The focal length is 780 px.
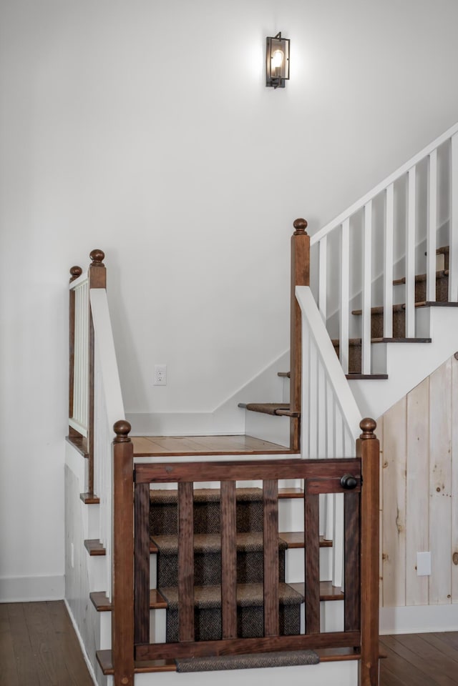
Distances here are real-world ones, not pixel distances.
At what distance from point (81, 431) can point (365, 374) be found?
4.13ft

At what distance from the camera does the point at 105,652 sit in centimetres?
260

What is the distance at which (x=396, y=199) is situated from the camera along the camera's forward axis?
4.51m

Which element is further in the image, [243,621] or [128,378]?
[128,378]

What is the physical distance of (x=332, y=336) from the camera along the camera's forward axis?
14.4 ft

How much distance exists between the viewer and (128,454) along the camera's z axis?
2.46 meters

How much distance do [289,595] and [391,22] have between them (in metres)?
3.32

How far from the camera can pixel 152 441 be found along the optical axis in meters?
3.81

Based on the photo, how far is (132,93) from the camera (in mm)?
4074

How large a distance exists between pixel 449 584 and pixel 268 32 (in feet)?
9.90

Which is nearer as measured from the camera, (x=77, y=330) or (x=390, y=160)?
(x=77, y=330)

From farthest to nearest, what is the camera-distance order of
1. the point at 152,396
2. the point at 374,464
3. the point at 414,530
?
the point at 152,396, the point at 414,530, the point at 374,464

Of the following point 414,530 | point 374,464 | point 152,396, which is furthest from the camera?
point 152,396

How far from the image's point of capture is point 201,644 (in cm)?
250

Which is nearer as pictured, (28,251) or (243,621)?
(243,621)

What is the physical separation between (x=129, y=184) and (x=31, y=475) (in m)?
1.58

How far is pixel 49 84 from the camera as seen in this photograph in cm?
396

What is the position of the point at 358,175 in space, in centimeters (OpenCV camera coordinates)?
(74, -96, 445)

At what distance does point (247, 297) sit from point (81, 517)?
158 centimetres

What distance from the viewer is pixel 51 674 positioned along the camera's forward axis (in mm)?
2855

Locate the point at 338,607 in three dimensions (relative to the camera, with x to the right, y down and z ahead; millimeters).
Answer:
(401, 971, 2852)

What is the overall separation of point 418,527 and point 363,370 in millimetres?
764

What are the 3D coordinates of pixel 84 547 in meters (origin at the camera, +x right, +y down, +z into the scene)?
(-0.58, 0.81, 3.10)
